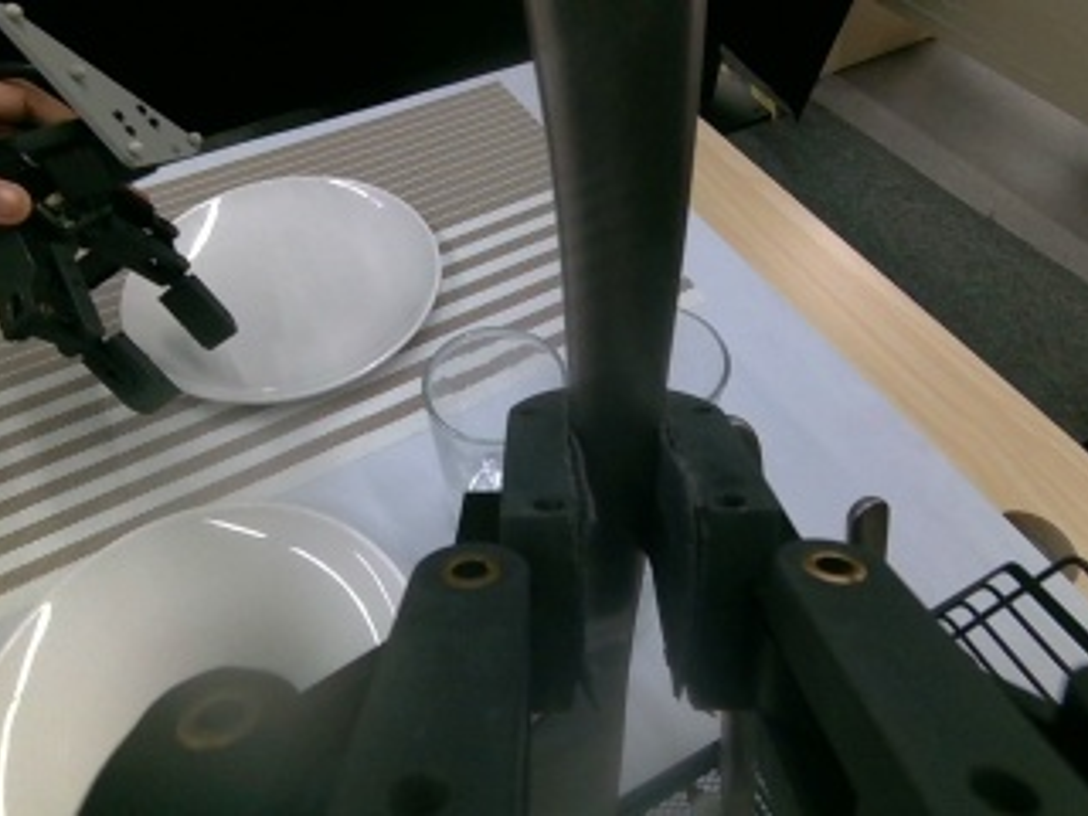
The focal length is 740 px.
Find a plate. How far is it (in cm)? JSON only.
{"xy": [311, 246], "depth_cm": 51.7}
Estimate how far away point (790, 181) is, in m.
1.623
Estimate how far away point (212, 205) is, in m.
0.520
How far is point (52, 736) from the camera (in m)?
0.321
